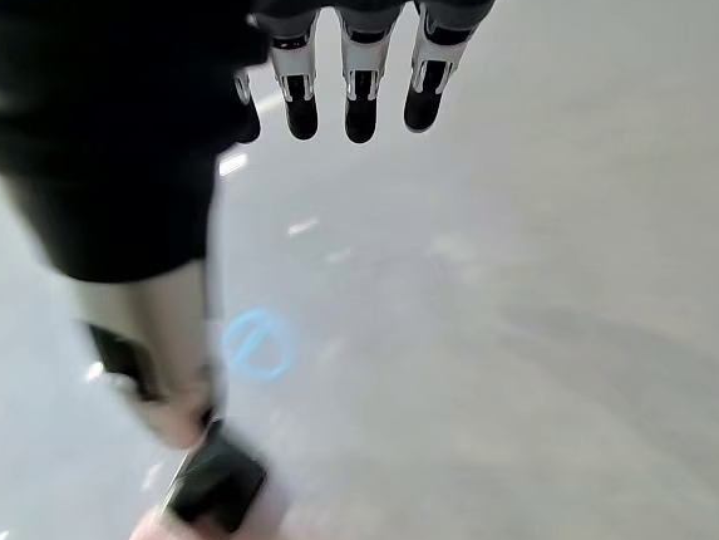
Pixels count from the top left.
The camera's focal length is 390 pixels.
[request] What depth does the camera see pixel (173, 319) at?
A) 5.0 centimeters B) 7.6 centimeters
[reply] B
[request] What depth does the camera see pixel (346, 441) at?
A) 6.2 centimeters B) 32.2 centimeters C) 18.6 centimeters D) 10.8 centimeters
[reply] B
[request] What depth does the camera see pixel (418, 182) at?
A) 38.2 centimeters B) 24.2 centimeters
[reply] A
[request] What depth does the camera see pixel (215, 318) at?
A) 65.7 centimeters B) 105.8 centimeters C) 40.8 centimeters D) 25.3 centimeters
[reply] C
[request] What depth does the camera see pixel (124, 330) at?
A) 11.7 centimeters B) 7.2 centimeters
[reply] B
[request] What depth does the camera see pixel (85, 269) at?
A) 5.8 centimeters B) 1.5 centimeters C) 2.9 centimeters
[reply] A
